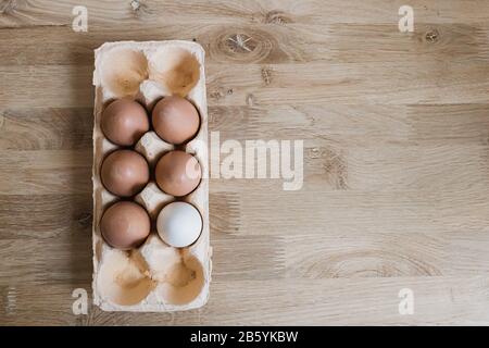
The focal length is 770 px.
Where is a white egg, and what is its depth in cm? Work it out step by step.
Position in the image: (179, 224)
Endpoints: (157, 227), (201, 221)
Size in the image = sqrt((201 - 157)**2 + (227 - 221)**2) = 44 px
Physical size ~ 4.1 cm
Distance from the camera = focal length * physical size / size in the image = 770 * 4.1 / 44 = 71.7 cm
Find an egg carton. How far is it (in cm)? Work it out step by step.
Position in the image: (153, 258)
Endpoints: (149, 42), (151, 310)
Size in the image = sqrt((151 - 149)**2 + (310 - 42)**2) = 268 px
Physical size ~ 25.3 cm
Distance from the camera = focal length * physical size / size in the image = 770 * 25.3 / 268 = 72.7 cm
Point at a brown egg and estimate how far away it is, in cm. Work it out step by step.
Position in the image: (125, 225)
Endpoints: (100, 230), (149, 221)
Size in the image = sqrt((149 - 100)**2 + (230 - 221)**2) = 50 px
Physical size ~ 4.5 cm
Distance from the camera = focal length * physical size / size in the image = 770 * 4.5 / 50 = 69.3 cm
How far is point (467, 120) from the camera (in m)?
0.79
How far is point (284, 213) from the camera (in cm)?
78.0
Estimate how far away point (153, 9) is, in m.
0.80
